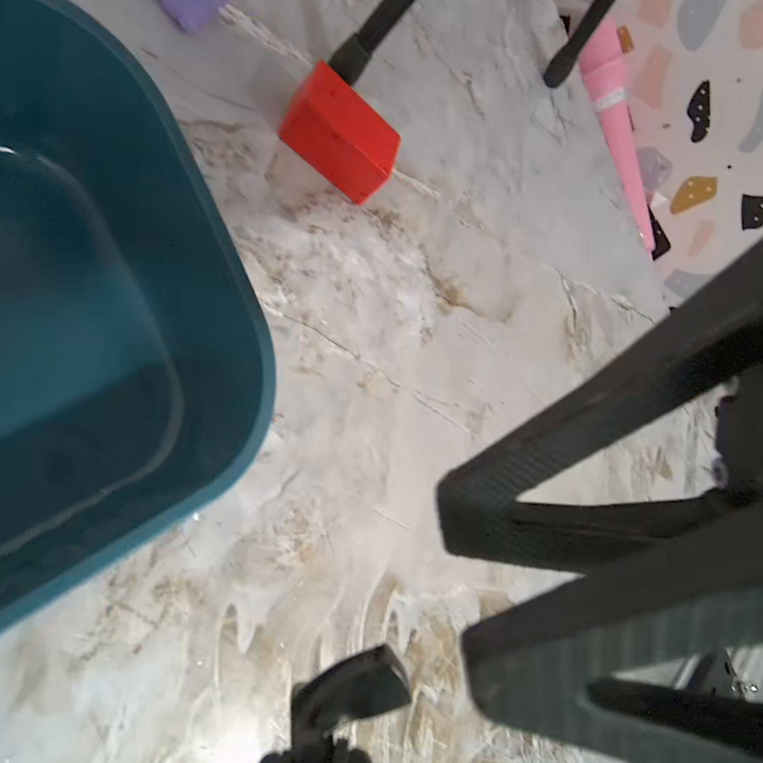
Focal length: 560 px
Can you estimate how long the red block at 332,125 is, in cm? 5.9
